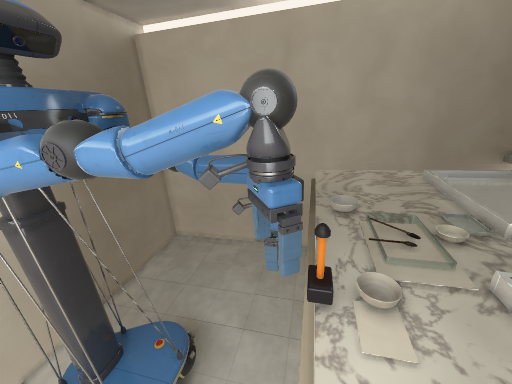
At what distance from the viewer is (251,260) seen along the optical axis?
7.017 feet

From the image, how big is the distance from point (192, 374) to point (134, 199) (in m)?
1.420

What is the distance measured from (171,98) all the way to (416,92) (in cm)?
198.4

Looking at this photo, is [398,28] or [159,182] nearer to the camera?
[398,28]

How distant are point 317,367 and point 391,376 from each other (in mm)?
131

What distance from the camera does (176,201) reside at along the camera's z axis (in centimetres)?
248.7

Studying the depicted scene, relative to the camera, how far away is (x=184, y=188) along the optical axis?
2398 millimetres

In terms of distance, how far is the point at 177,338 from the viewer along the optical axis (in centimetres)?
116.8

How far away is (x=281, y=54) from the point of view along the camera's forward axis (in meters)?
1.728

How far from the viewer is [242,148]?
207.9 centimetres

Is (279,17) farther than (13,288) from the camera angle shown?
Yes

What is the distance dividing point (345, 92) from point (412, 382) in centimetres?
176.2

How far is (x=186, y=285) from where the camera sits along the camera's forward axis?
1.886 m

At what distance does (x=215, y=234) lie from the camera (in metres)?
2.524

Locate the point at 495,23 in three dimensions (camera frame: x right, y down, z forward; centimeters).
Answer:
(147.8, -104.0, 139.0)

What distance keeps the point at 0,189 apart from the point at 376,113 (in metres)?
1.994

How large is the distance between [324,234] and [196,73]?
193.3 cm

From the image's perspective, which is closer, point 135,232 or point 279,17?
point 279,17

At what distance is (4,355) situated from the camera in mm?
1186

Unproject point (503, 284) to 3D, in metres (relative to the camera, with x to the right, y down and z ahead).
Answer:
(0.587, 0.220, 0.534)

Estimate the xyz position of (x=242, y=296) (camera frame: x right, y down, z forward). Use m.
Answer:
(-0.104, 0.808, 1.742)

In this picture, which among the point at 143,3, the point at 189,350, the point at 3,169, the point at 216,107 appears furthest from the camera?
the point at 143,3

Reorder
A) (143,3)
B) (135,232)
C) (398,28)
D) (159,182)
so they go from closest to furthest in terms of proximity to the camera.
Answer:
(398,28) < (143,3) < (135,232) < (159,182)
